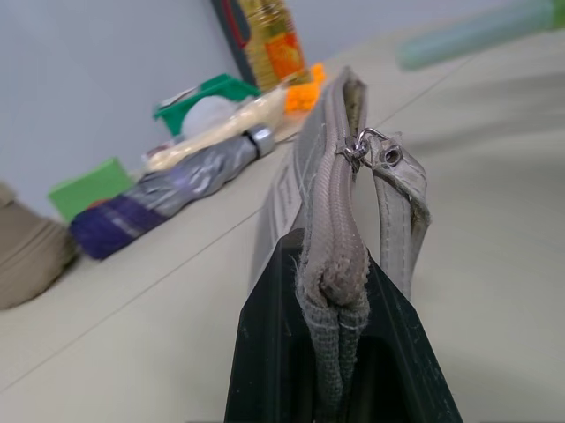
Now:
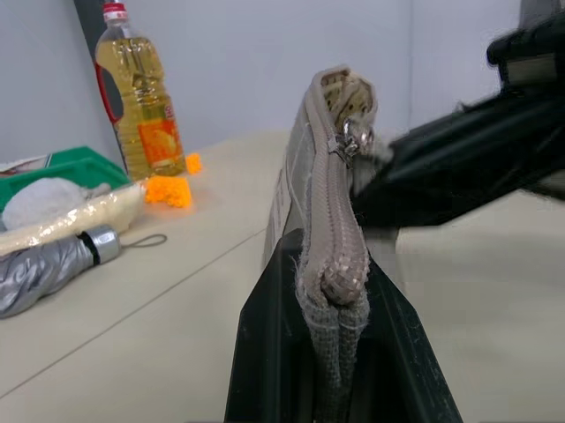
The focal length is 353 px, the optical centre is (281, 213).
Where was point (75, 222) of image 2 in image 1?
[237, 124]
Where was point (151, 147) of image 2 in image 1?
[278, 63]
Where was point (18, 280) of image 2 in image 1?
[209, 167]
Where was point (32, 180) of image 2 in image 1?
[196, 101]
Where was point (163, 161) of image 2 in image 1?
[290, 76]
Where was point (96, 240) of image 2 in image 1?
[256, 135]
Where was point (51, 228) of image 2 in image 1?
[220, 131]
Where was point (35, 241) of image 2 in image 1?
[211, 141]
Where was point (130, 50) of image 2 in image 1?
out of view
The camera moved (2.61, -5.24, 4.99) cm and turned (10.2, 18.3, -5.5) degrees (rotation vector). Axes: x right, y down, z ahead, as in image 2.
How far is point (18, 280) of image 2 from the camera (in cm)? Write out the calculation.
Match in image 1: (209, 167)
Lens distortion: small
Without the rotation = (209, 167) rotated by (-10.2, -18.3, 5.5) degrees = (82, 215)
Disparity in y = 215 - 280 = -65 px
Pixels from centre = 215 - 213 = 2 px
Depth = (focal length · move down - pixels from centre · move ahead) / disparity = (353 · (-5.24) - 2 · 4.99) / (-65) = (-1849.72 - 9.98) / (-65) = -1859.7 / (-65) = 28.6 cm
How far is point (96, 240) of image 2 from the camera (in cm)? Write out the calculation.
Match in image 1: (256, 135)
Lens distortion: small
Without the rotation = (256, 135) rotated by (-10.2, -18.3, 5.5) degrees = (143, 188)
Disparity in y = 188 - 240 = -52 px
Pixels from centre = 188 - 213 = -25 px
Depth = (focal length · move down - pixels from centre · move ahead) / disparity = (353 · (-5.24) - (-25) · 4.99) / (-52) = (-1849.72 - (-124.75)) / (-52) = -1724.97 / (-52) = 33.2 cm
